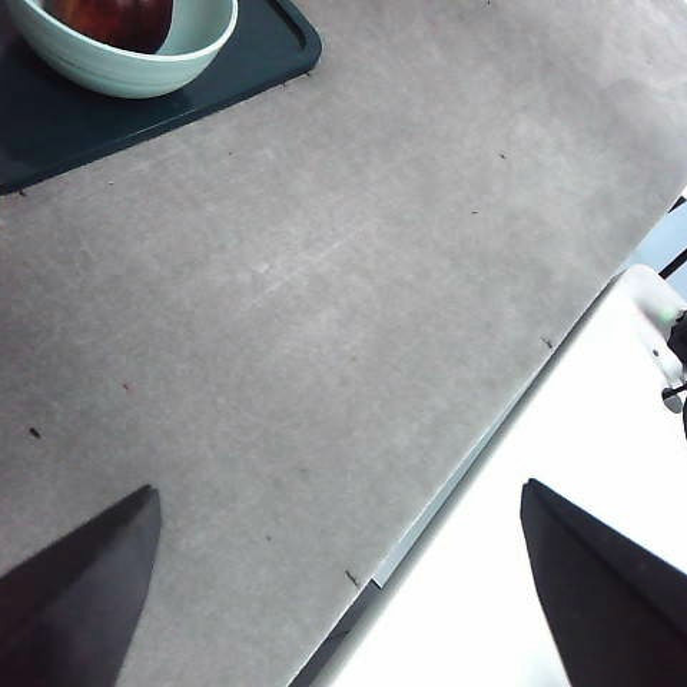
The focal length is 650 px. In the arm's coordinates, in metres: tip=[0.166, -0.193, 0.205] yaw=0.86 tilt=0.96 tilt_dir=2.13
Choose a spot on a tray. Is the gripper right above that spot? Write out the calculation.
Tray: pixel (27, 125)
Spot straight below the gripper: (170, 630)
Offset right in the image: about -0.108 m
Offset up in the image: about 0.231 m
Image right, in the arm's axes = (cos(yaw), sin(yaw)) = (cos(0.86), sin(0.86)) = (0.652, 0.758)
Image up, in the arm's axes = (-sin(yaw), cos(yaw)) = (-0.758, 0.652)
Move = offset right * image right + offset up * image up = -0.108 * (0.652, 0.758) + 0.231 * (-0.758, 0.652) = (-0.246, 0.069) m
Goal = tip + move = (0.166, -0.193) + (-0.246, 0.069) = (-0.080, -0.124) m
Distance to move = sqrt((-0.246)^2 + 0.069^2) = 0.255 m
Lined up (within 0.02 m)? 0.255 >= 0.02, so no
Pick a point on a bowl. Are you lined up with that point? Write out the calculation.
Bowl: pixel (108, 70)
Spot straight below the gripper: (170, 630)
Offset right in the image: about -0.075 m
Offset up in the image: about 0.245 m
Image right, in the arm's axes = (cos(yaw), sin(yaw)) = (cos(0.86), sin(0.86)) = (0.652, 0.758)
Image up, in the arm's axes = (-sin(yaw), cos(yaw)) = (-0.758, 0.652)
Move = offset right * image right + offset up * image up = -0.075 * (0.652, 0.758) + 0.245 * (-0.758, 0.652) = (-0.235, 0.103) m
Goal = tip + move = (0.166, -0.193) + (-0.235, 0.103) = (-0.069, -0.090) m
Distance to move = sqrt((-0.235)^2 + 0.103^2) = 0.257 m
Lined up (within 0.02 m)? 0.257 >= 0.02, so no
